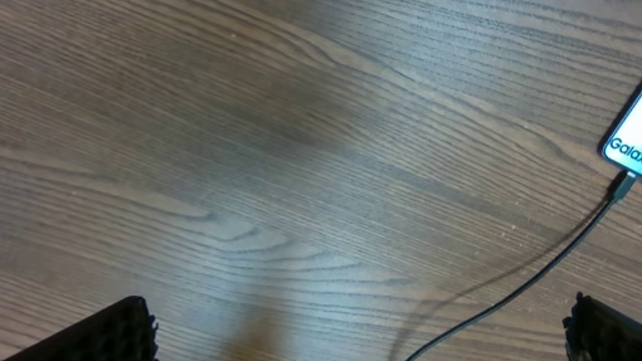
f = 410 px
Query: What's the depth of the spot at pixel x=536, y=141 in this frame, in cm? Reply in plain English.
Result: Along the camera's viewing axis, the spot at pixel x=536, y=141 is 31.5 cm out.
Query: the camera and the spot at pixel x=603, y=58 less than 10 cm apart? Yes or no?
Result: No.
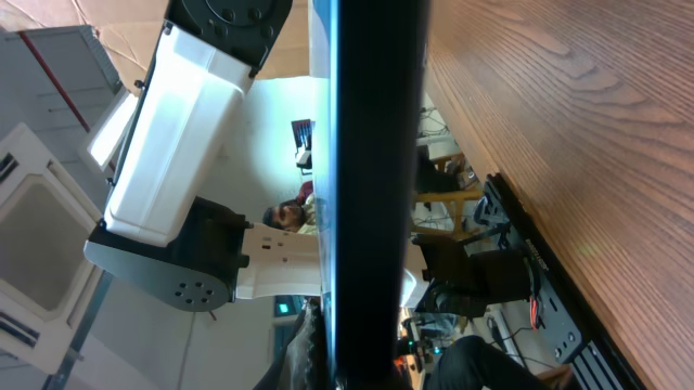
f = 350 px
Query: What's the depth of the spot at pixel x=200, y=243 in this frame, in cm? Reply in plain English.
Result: Along the camera's viewing axis, the spot at pixel x=200, y=243 is 30.6 cm out.
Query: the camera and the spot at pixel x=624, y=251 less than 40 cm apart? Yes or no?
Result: Yes.
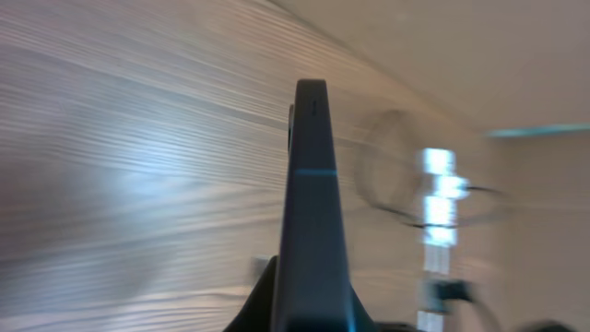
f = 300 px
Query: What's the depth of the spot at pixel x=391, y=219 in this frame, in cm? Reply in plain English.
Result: Along the camera's viewing axis, the spot at pixel x=391, y=219 is 54.9 cm out.
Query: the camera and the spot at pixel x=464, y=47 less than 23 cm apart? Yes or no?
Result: No.
